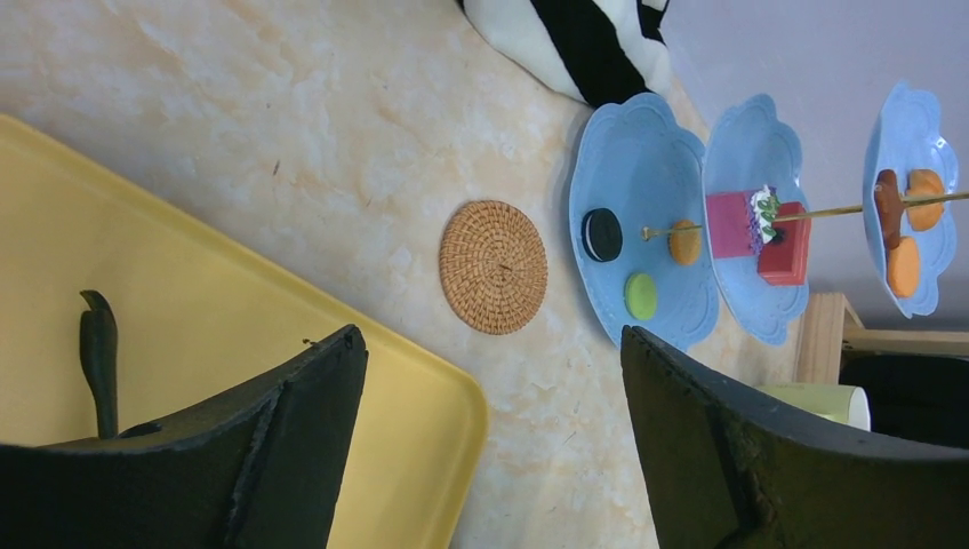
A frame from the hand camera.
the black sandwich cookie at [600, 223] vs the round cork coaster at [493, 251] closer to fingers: the round cork coaster
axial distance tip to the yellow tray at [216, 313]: 5.8 centimeters
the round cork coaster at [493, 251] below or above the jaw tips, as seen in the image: above
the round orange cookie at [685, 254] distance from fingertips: 42.2 centimeters
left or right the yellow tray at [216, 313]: left
